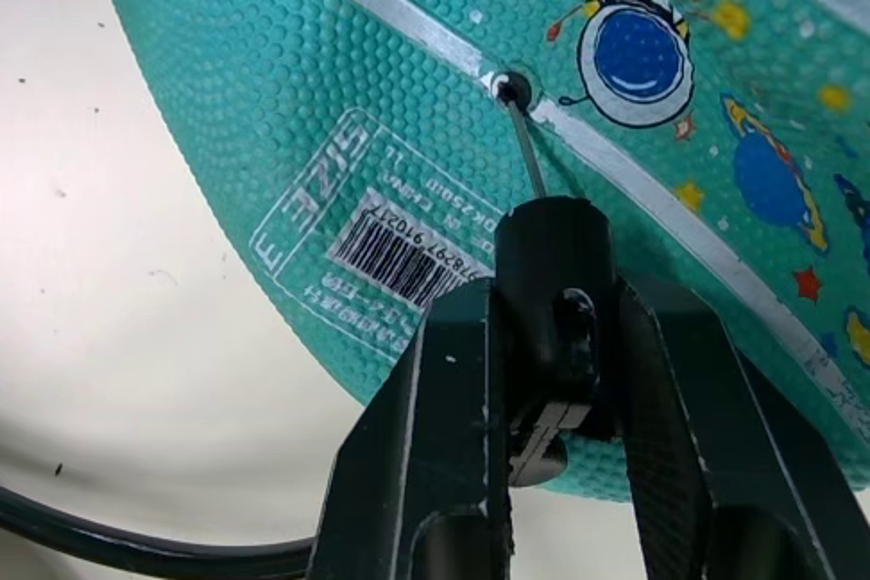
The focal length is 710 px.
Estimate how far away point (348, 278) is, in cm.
12.4
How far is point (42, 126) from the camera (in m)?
0.19
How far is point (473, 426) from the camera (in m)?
0.07
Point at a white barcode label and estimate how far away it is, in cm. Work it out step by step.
Pixel: (385, 247)
Edges: (387, 290), (429, 228)
Apparent size = √((429 − 387)² + (290 − 228)²) = 75 px
True size ≈ 1.3 cm
Depth = focal length × true size ÷ apparent size = 710 × 1.3 ÷ 75 = 12.3 cm
